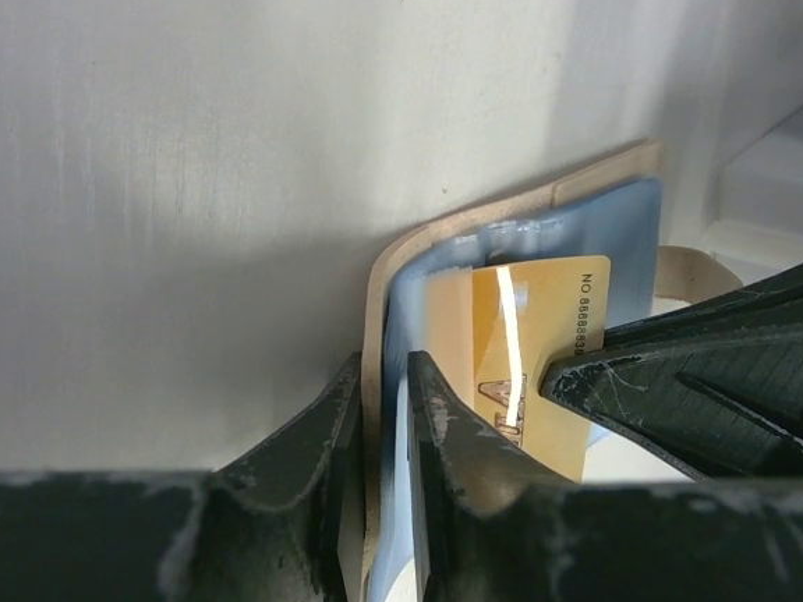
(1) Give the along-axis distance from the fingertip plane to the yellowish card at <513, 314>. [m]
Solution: 0.018m
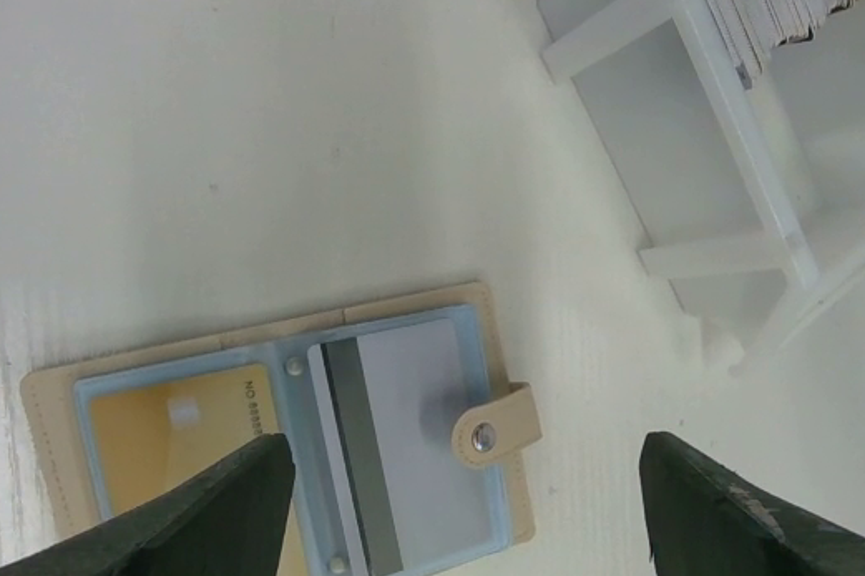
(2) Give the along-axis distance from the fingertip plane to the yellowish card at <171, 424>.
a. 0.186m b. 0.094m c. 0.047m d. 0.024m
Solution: c
